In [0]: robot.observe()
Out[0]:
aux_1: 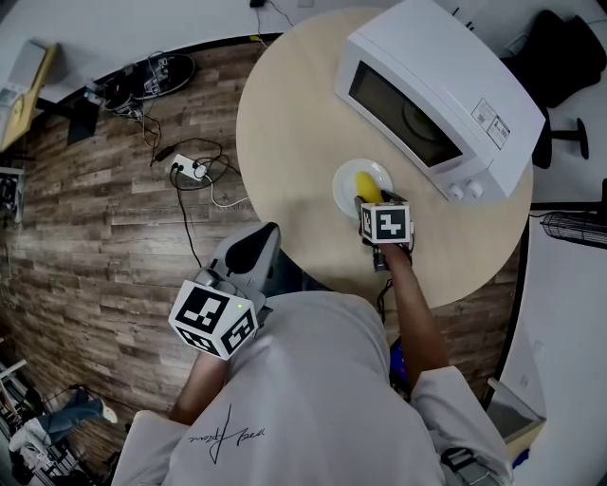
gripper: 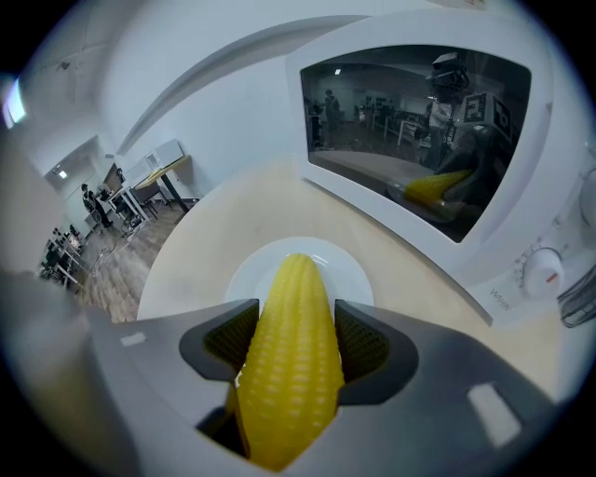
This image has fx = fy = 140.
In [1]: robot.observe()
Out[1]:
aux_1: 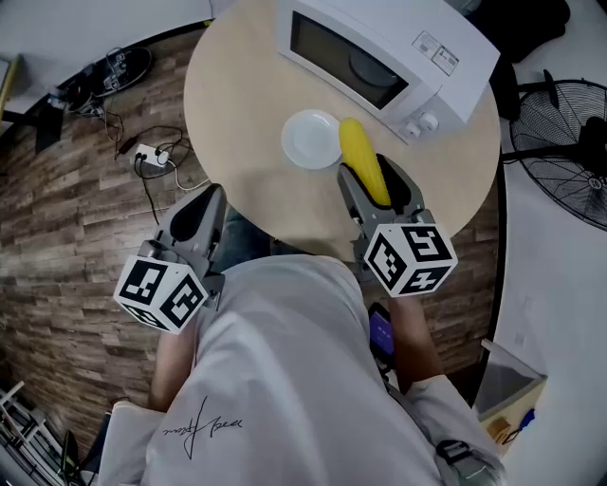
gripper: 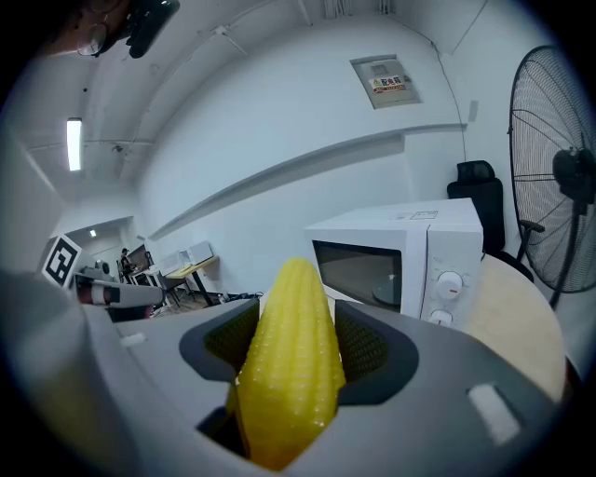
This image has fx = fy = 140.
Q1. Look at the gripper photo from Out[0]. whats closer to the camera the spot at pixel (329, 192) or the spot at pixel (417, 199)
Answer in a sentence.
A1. Depth-wise, of the spot at pixel (329, 192) and the spot at pixel (417, 199), the nearer is the spot at pixel (417, 199).

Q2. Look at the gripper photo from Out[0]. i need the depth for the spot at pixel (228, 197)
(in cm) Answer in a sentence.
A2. The camera is separated from the spot at pixel (228, 197) by 32.4 cm.

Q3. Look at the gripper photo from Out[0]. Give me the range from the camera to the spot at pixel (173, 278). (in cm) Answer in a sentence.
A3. The range from the camera to the spot at pixel (173, 278) is 17.7 cm.

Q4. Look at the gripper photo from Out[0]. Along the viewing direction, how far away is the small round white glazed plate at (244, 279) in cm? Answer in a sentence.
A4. The estimated depth of the small round white glazed plate at (244, 279) from the camera is 15.7 cm.

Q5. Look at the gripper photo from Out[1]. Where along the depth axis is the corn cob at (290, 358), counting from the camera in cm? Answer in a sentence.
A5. Judging by eye, the corn cob at (290, 358) is 5.7 cm from the camera.

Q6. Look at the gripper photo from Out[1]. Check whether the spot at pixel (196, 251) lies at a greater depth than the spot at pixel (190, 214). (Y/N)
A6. N

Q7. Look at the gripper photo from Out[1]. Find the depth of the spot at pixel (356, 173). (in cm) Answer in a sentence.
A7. The spot at pixel (356, 173) is at a depth of 110.8 cm.

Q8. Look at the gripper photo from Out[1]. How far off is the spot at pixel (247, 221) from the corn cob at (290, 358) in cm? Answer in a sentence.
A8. distance from the corn cob at (290, 358) to the spot at pixel (247, 221) is roughly 161.9 cm

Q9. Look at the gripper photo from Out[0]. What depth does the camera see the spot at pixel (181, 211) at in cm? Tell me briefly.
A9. The spot at pixel (181, 211) sits 179.2 cm from the camera.

